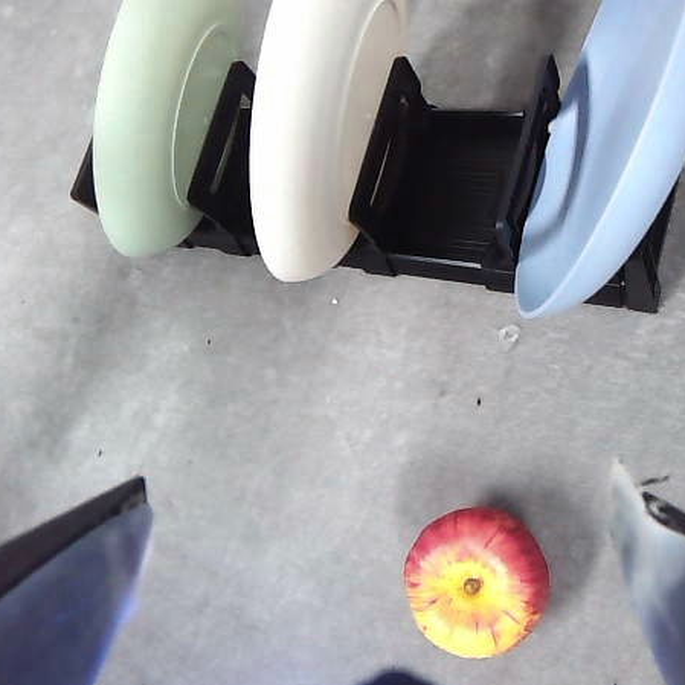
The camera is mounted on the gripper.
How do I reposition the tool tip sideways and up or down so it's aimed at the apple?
Right 4.3cm; down 13.7cm
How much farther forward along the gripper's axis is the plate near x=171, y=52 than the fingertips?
29.2cm
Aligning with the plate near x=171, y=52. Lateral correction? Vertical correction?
Left 11.4cm; up 9.4cm
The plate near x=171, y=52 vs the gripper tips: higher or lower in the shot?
Higher
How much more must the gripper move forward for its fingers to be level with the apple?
15.2cm
